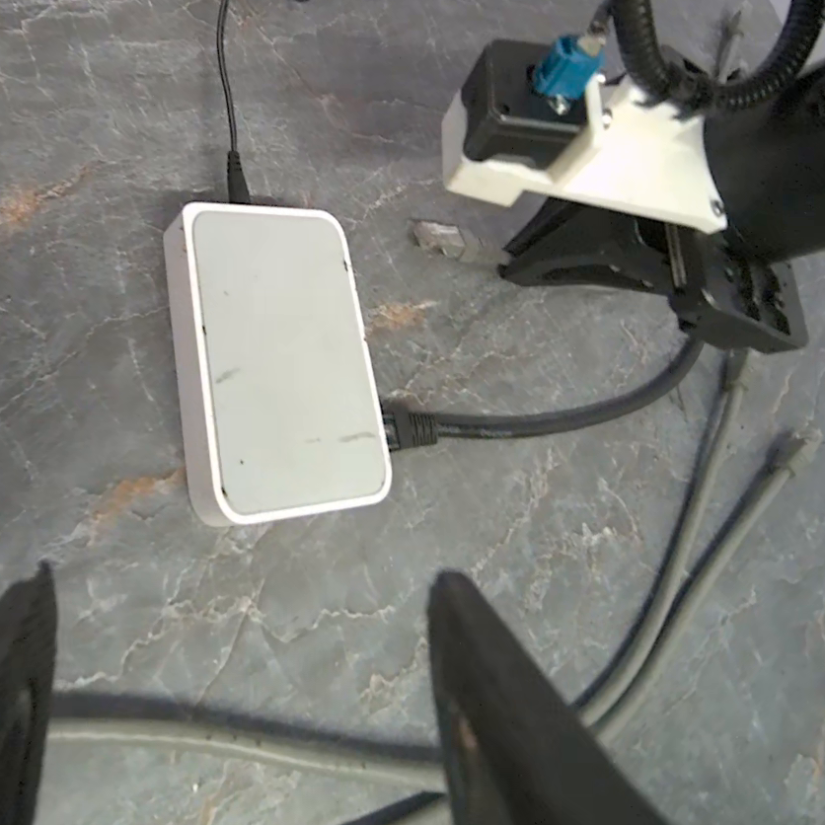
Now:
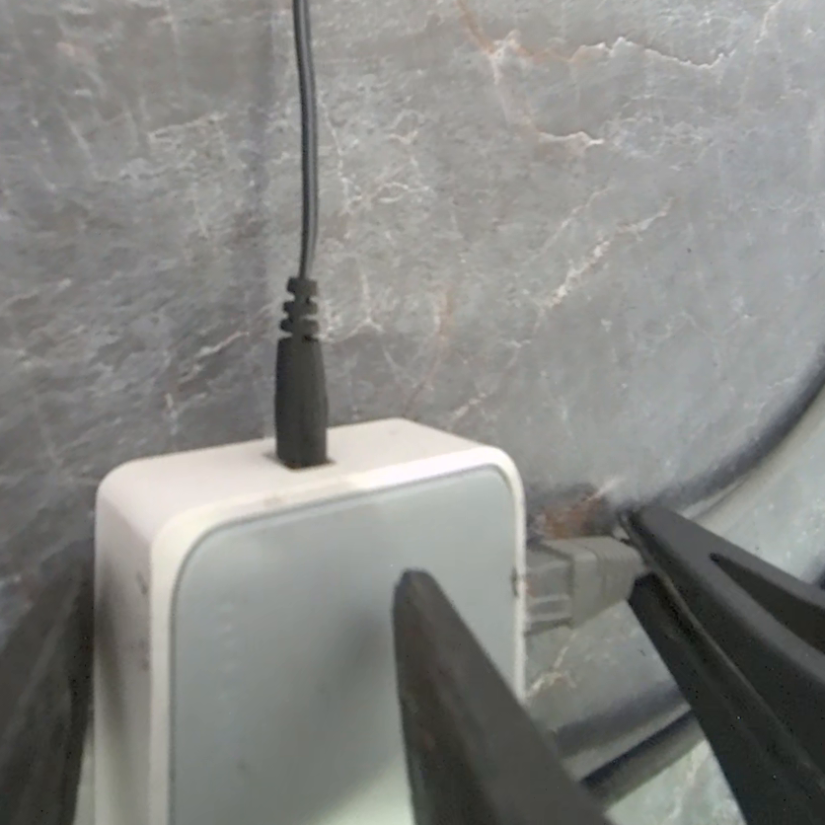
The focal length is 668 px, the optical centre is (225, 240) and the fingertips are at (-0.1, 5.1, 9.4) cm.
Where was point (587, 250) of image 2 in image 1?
[392, 187]
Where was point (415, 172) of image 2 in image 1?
[287, 140]
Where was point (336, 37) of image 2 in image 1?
[242, 87]
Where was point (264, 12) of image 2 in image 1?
[210, 77]
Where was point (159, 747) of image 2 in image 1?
[193, 276]
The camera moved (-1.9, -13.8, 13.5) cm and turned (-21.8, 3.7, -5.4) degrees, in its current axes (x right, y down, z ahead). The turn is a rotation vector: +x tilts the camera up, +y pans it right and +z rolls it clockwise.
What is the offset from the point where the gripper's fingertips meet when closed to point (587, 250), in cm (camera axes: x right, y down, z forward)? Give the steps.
Same point in image 1: (392, 187)
Lens distortion: small
Corrected for the turn = (392, 187) rotated by (21.8, -3.7, 5.4) degrees = (379, -71)
Shift in y = -71 - 250 = -321 px
Pixels from centre = -71 - 240 = -311 px
Depth = (focal length × move down - pixels from centre × move ahead) / shift = (668 × (-13.8) - (-311) × 13.5) / (-321) = (-9218.4 - (-4198.5)) / (-321) = -5019.9 / (-321) = 15.6 cm
Right of the camera = (x - centre x) × depth / focal length = (587 - 225) × 15.6 / 668 = 8.5 cm
Down from the camera = (y - centre y) × depth / focal length = (250 - 240) × 15.6 / 668 = 0.2 cm
From the fingertips = (right, down, depth) - fingertips = (8.5, 0.2, 15.6) - (-0.1, 5.1, 9.4) = (8.6, -4.9, 6.2) cm
Between the fingers? no
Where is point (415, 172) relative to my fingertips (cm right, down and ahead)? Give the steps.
Same point in image 1: (287, 140)
Lens distortion: small
Corrected for the turn = (287, 140) rotated by (21.8, -3.7, 5.4) degrees = (273, -143)
Shift in y = -143 - 172 = -315 px
Pixels from centre = -143 - 240 = -383 px
Depth = (focal length × move down - pixels from centre × move ahead) / shift = (668 × (-13.8) - (-383) × 13.5) / (-315) = (-9218.4 - (-5170.5)) / (-315) = -4047.9 / (-315) = 12.9 cm
Right of the camera = (x - centre x) × depth / focal length = (415 - 225) × 12.9 / 668 = 3.7 cm
Down from the camera = (y - centre y) × depth / focal length = (172 - 240) × 12.9 / 668 = -1.3 cm
From the fingertips = (right, down, depth) - fingertips = (3.7, -1.3, 12.9) - (-0.1, 5.1, 9.4) = (3.8, -6.4, 3.5) cm
Between the fingers? no
